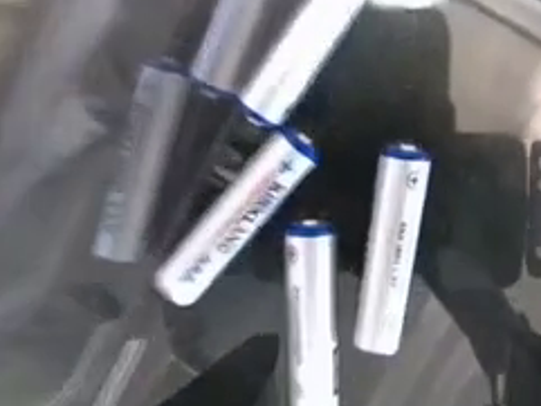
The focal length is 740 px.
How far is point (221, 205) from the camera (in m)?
0.155
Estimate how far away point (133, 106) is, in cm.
15.9
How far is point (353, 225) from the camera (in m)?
0.161
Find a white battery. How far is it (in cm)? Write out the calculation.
Position in the image: (400, 182)
Endpoints: (373, 353), (408, 145)
Size in pixels = sqrt((408 - 373)^2 + (353 - 145)^2) = 211 px
True size: about 4.6 cm
Distance from the camera = focal length * true size / size in pixels = 740 * 4.6 / 211 = 16.1 cm
